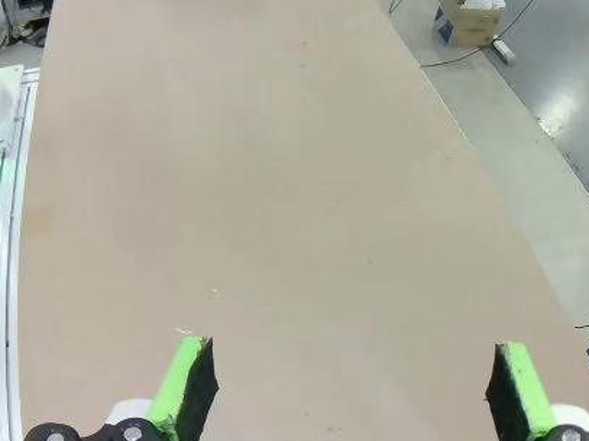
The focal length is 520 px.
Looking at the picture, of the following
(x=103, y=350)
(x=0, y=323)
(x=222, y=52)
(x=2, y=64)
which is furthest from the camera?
(x=2, y=64)

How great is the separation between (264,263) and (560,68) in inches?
98.82

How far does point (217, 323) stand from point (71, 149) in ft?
1.056

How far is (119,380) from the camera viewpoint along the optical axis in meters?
0.478

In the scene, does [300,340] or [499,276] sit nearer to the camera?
[300,340]

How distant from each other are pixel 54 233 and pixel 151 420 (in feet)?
1.764

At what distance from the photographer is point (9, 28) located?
6.918 feet

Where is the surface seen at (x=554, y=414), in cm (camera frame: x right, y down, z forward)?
(5.3, 4.1, 9.3)

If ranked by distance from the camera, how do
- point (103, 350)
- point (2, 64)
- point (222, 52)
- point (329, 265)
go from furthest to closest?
point (2, 64), point (222, 52), point (329, 265), point (103, 350)

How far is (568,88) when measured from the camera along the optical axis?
2320mm

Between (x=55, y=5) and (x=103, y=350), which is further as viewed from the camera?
(x=55, y=5)

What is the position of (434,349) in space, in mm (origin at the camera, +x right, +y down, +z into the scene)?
(146, 136, 519)

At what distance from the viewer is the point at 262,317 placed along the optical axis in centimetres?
53.1

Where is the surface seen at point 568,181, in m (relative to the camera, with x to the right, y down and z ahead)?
(1.136, -0.153, 1.945)

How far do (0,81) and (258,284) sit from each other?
67.8 cm

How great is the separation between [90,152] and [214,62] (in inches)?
9.70

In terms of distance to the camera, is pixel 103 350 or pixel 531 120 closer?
pixel 103 350

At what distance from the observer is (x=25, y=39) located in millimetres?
2134

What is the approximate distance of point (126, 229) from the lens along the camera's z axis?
1.909ft

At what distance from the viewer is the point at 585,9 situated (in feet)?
9.533

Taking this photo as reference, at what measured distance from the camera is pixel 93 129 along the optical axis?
0.670 meters

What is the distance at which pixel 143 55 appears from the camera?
2.533 feet

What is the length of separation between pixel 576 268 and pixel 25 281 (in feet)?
5.814
